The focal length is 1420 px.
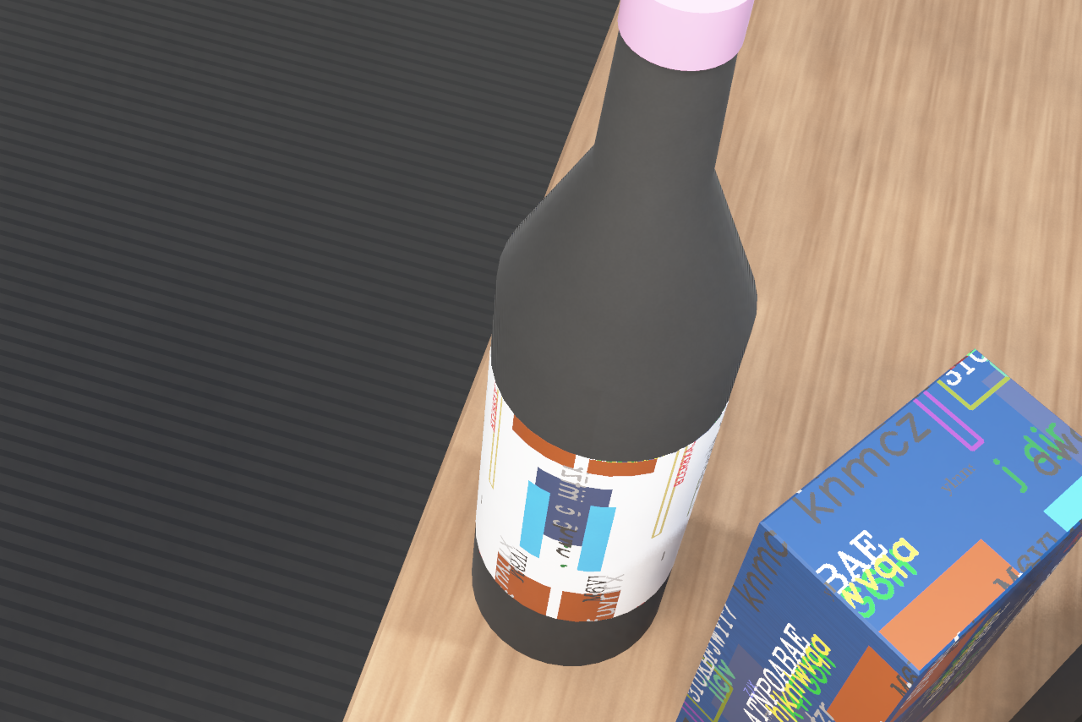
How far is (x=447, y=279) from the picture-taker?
1579 mm

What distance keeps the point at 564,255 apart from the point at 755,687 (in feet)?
0.556

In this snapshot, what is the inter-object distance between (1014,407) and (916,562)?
0.219 feet

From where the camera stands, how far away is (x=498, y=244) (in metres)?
1.613

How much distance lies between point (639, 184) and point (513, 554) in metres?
0.176

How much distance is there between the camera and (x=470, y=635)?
21.49 inches

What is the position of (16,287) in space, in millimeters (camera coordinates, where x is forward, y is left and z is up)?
(1527, 563, 79)

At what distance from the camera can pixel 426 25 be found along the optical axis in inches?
71.38

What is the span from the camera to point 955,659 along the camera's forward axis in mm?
435

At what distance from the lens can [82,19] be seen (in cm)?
177.1

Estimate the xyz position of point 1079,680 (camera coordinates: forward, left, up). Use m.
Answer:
(0.443, -0.167, -0.100)

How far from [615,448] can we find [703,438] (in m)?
0.032

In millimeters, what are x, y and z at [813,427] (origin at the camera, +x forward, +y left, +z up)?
(614, -118, -29)

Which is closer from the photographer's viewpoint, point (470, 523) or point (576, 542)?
point (576, 542)

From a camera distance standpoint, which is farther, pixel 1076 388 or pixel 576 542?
pixel 1076 388

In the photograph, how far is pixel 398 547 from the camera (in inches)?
54.46

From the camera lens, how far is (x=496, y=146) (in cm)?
170.1

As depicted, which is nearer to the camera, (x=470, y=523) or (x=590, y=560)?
(x=590, y=560)

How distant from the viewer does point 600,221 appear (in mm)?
368

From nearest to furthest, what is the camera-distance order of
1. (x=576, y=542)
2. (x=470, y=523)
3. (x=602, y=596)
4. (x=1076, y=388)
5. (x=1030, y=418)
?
(x=1030, y=418)
(x=576, y=542)
(x=602, y=596)
(x=470, y=523)
(x=1076, y=388)

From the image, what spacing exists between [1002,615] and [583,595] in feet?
0.452

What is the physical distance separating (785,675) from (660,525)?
6.2cm

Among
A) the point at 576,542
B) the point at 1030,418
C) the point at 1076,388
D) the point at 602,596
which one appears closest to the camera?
the point at 1030,418
